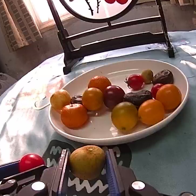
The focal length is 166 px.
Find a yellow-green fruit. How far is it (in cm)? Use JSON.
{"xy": [87, 162], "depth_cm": 11.1}
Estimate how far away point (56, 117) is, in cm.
29.0
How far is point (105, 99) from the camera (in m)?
0.276
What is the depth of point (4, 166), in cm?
16.2
